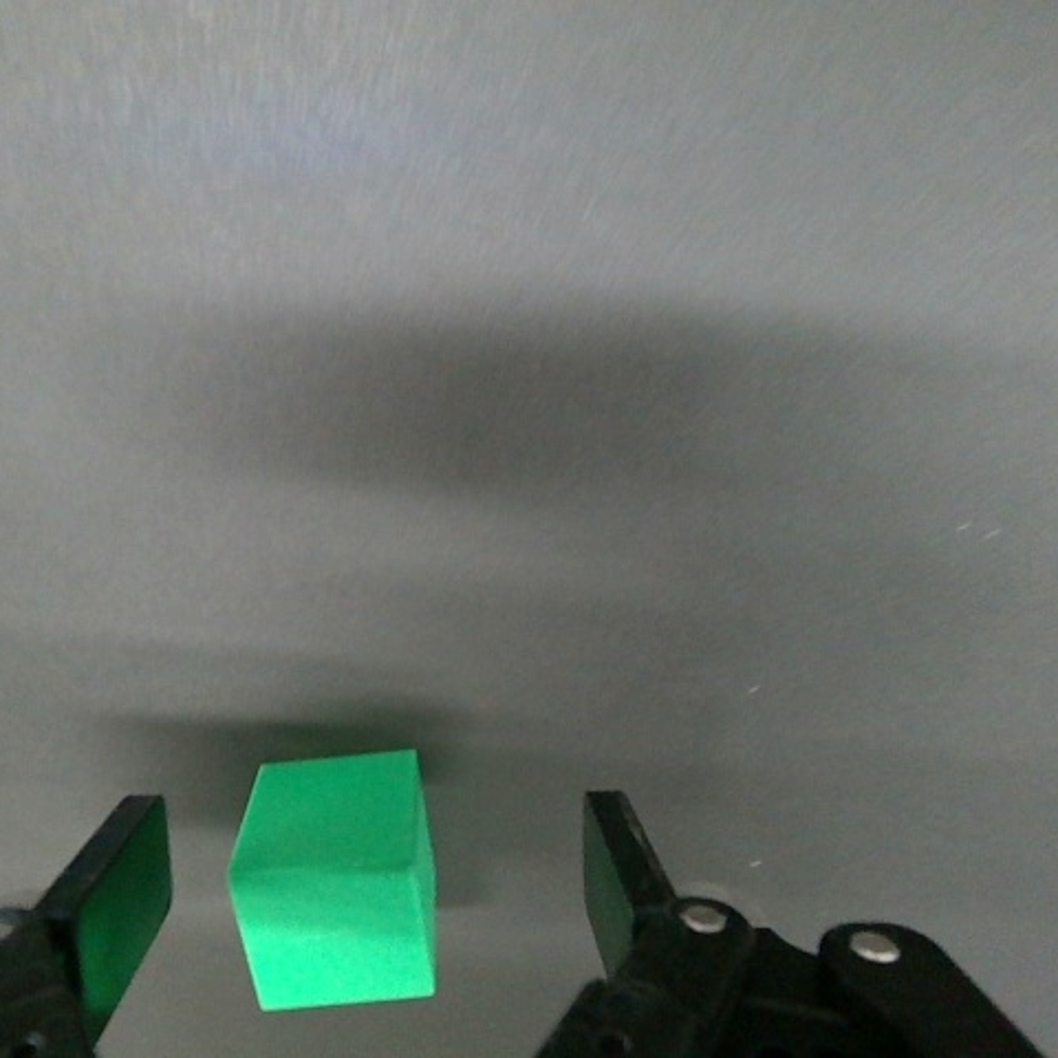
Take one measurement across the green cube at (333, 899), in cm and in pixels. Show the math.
True span: about 4.5 cm
Endpoints: (321, 759), (343, 1003)
Span in the image = sqrt((343 - 321)^2 + (1003 - 759)^2) = 245 px
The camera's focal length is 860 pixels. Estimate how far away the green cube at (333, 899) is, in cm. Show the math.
Depth = focal length * true span / span in the image = 860 * 4.5 / 245 = 15.8 cm
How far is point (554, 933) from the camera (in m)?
0.19
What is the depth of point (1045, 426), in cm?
15.3
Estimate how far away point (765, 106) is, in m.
0.14
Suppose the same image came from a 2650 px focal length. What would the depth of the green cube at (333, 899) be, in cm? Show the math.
Depth = focal length * true span / span in the image = 2650 * 4.5 / 245 = 48.7 cm
